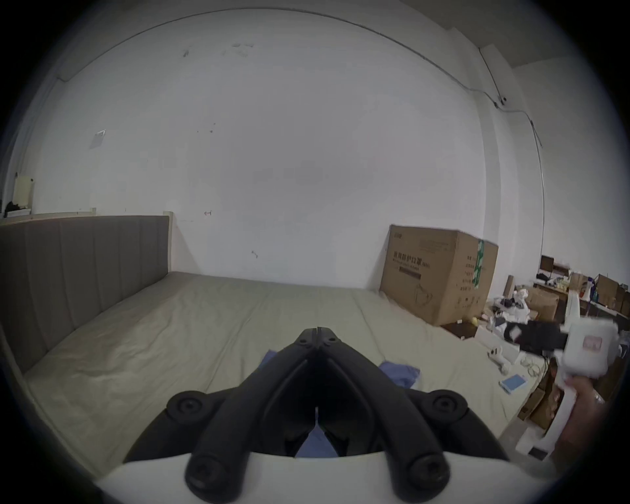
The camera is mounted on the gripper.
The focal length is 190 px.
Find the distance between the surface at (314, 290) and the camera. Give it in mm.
1124
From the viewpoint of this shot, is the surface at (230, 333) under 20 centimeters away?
No
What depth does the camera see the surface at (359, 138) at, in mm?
1156
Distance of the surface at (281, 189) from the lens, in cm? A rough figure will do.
111
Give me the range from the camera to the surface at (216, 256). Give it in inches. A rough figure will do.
43
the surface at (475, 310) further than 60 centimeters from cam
Yes
